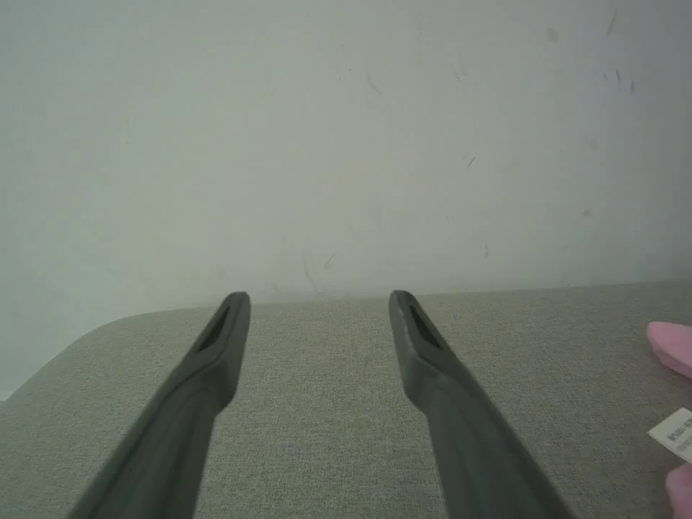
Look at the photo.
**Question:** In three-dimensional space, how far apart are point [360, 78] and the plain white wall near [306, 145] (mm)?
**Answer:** ~104 millimetres

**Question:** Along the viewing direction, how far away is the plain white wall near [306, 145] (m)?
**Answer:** 0.459 metres.

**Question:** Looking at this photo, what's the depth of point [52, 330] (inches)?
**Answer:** About 26.0 inches from the camera.

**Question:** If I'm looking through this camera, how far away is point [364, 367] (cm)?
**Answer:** That's 30.2 centimetres.

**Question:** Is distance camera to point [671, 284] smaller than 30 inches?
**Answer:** Yes.

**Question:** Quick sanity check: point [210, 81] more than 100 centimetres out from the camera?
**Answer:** No.

